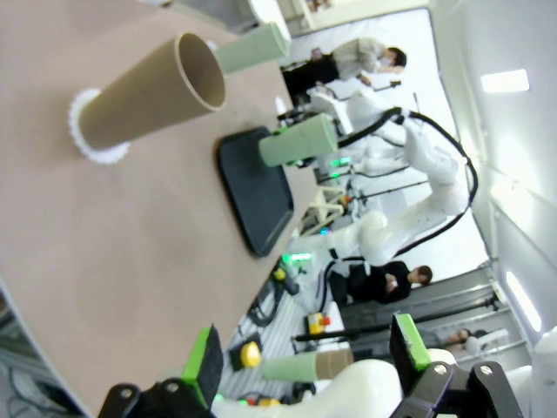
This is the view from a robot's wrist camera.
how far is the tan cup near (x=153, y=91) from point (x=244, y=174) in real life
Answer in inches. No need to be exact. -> 17 inches
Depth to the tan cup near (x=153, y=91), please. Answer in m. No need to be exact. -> 0.25 metres
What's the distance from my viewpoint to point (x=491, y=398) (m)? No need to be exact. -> 0.06 metres
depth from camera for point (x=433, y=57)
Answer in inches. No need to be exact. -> 123 inches
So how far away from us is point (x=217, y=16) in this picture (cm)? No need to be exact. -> 224 centimetres
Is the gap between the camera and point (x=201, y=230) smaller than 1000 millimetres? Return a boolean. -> True
